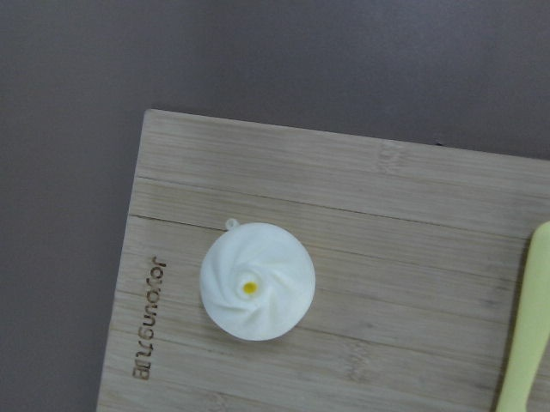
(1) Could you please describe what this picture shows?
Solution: A round, white, bun-like object with a yellow centre rests on a cutting board on a grey surface, with part of a pale yellow utensil-like object at the right edge.
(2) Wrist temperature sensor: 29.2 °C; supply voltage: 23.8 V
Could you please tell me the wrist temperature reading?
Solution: 29.2 °C
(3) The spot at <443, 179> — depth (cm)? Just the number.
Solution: 21.2
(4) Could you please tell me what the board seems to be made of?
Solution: It seems to be made of wood or bamboo.
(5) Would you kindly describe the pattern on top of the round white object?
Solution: It has swirling folds that spiral around its centre.
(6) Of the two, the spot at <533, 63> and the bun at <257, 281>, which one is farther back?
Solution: spot at <533, 63>
